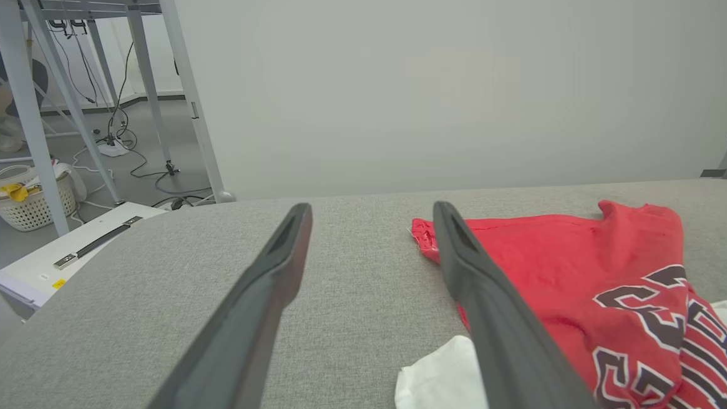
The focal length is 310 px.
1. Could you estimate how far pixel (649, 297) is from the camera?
21.4 cm
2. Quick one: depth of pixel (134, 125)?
188.6 cm
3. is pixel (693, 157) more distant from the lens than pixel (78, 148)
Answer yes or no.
no
